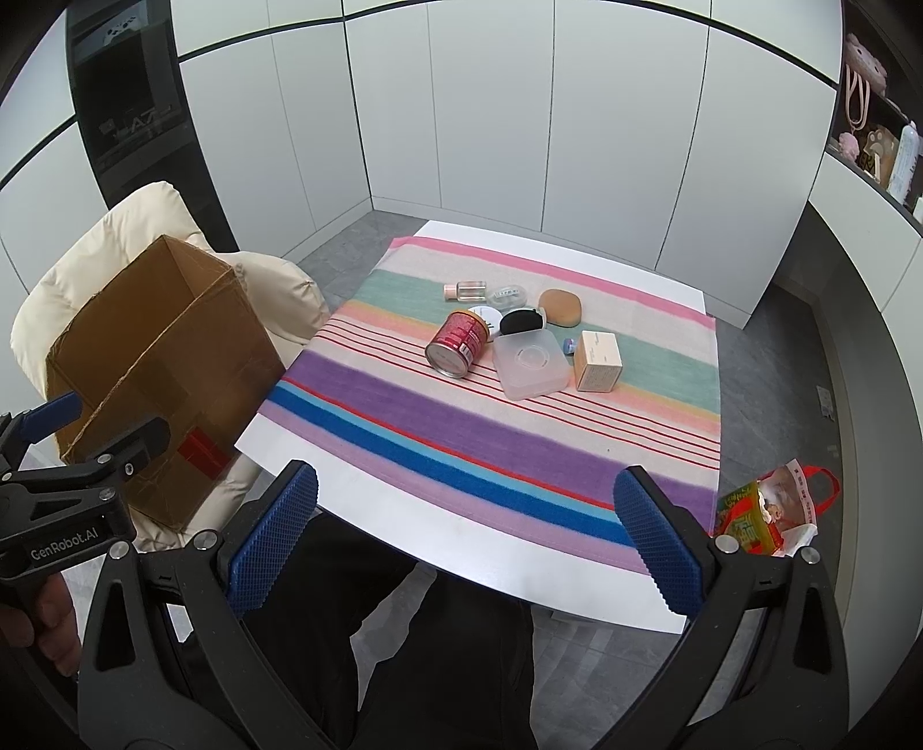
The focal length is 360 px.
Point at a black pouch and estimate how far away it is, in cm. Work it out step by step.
Position in the image: (522, 321)
Edges: (499, 324), (542, 317)
Size in the image = √((542 - 499)² + (324 - 317)²) = 44 px
Physical size ≈ 5.5 cm
Depth = focal length × physical size / size in the image = 360 × 5.5 / 44 = 45.0 cm
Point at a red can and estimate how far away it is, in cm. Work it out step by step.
Position in the image: (457, 342)
Edges: (439, 371), (478, 317)
Size in the image = √((478 - 439)² + (371 - 317)²) = 67 px
Physical size ≈ 7.8 cm
Depth = focal length × physical size / size in the image = 360 × 7.8 / 67 = 41.9 cm
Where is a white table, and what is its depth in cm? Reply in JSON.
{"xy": [438, 543], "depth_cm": 30.6}
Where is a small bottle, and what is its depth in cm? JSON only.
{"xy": [465, 290], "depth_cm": 50.3}
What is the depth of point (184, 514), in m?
0.336
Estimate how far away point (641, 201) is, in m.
1.011
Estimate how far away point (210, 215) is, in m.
0.941
